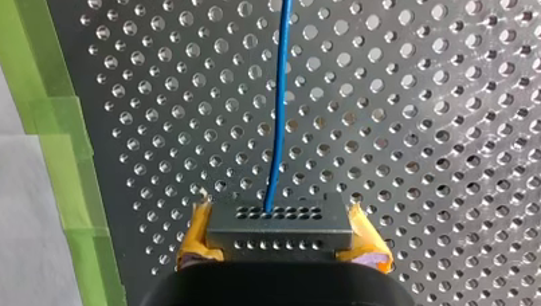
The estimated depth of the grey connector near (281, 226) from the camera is 11.4 centimetres.
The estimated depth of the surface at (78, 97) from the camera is 29.8 centimetres.
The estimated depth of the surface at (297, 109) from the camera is 28.0 centimetres.
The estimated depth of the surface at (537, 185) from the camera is 27.9 centimetres.
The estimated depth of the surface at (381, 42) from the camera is 26.1 centimetres.
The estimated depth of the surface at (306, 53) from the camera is 26.8 centimetres.
